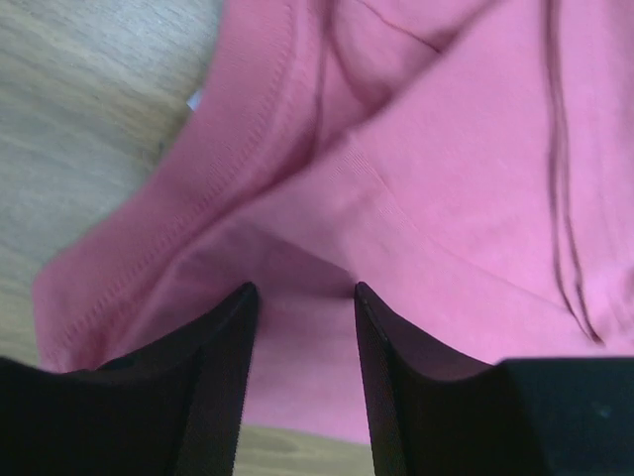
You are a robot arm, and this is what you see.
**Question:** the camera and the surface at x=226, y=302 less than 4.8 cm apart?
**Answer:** No

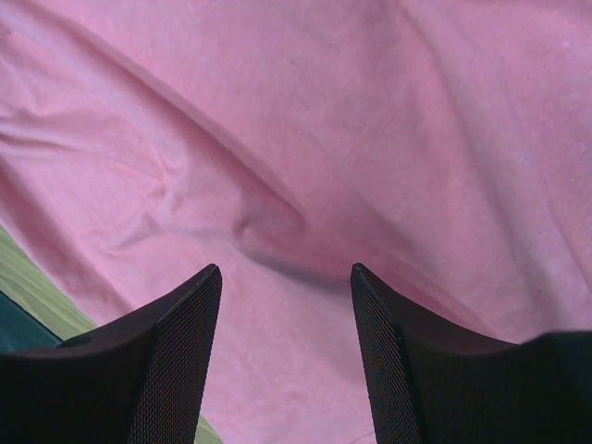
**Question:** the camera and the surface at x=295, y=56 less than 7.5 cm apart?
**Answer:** No

